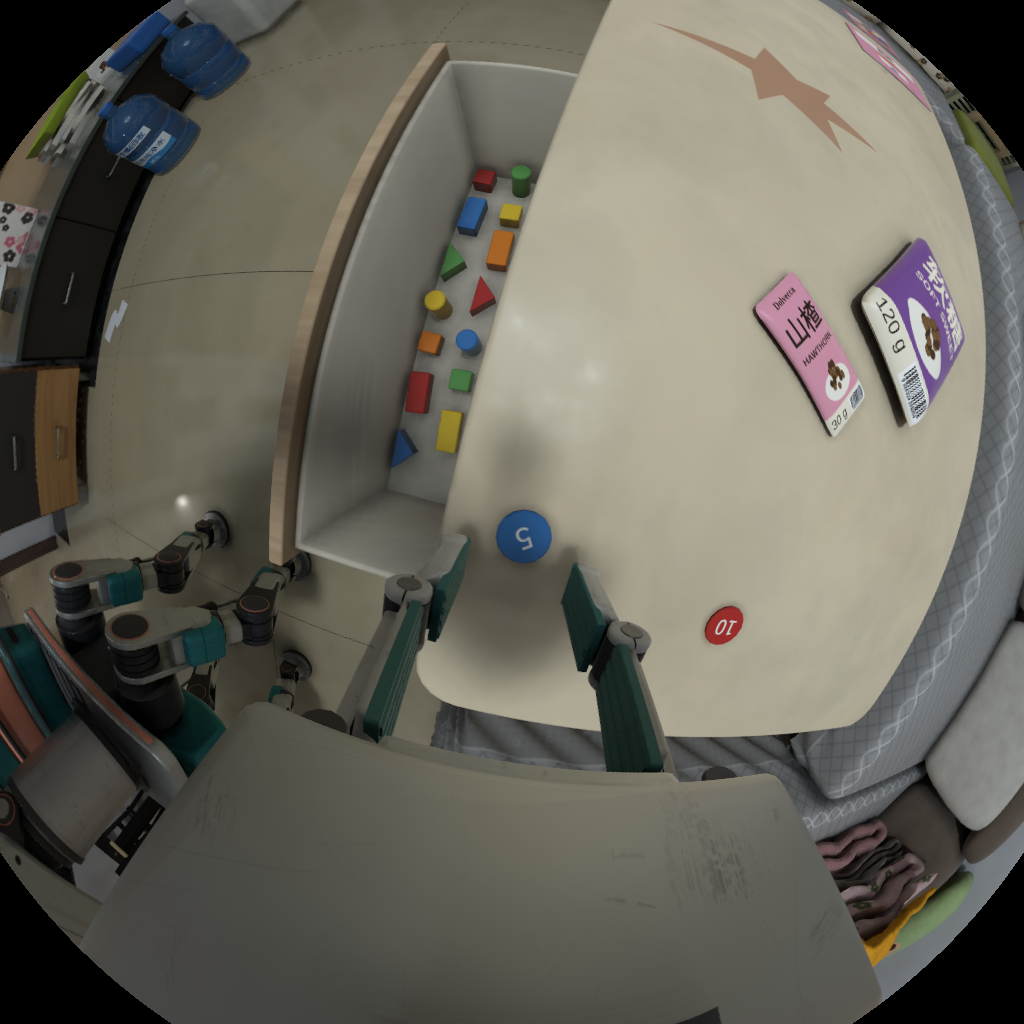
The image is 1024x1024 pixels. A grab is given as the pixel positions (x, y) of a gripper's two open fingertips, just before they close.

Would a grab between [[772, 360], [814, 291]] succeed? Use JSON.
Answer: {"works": true}

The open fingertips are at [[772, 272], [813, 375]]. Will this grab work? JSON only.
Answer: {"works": false, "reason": "finger_hits_object"}

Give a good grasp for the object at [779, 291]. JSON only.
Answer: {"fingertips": [[790, 384], [835, 328]]}

